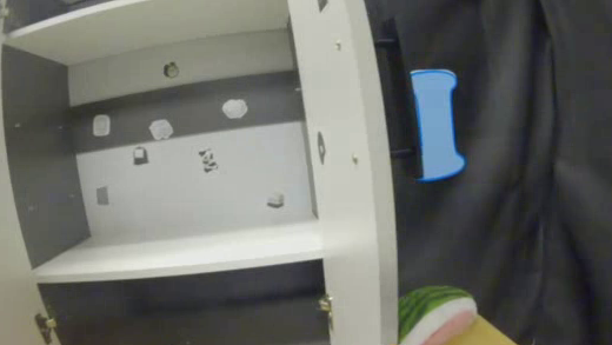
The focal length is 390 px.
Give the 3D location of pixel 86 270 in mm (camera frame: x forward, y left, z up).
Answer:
(503, 345, -170)

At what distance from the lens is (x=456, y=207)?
96.3 cm

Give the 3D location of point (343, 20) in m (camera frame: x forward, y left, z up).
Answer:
(0.258, -0.029, 0.127)

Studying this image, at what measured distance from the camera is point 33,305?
44.7 centimetres

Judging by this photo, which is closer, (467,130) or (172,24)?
(172,24)

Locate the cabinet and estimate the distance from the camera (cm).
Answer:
(181,124), 75.9 cm

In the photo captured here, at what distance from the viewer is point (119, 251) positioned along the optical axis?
0.61 m

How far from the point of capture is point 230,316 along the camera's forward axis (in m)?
0.77

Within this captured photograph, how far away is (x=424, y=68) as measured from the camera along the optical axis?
0.90 meters

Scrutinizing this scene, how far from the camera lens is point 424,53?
2.921 ft

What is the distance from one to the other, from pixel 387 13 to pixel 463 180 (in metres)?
0.53

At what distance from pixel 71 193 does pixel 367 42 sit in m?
0.70

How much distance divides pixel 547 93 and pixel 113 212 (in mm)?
1217

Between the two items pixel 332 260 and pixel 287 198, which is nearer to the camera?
pixel 332 260

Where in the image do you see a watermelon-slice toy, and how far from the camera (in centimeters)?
(438,317), 70.6 centimeters

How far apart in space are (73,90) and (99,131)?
12.9 cm

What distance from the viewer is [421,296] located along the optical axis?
0.74 metres

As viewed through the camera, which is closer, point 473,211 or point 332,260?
point 332,260

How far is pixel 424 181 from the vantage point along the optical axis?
0.94 metres
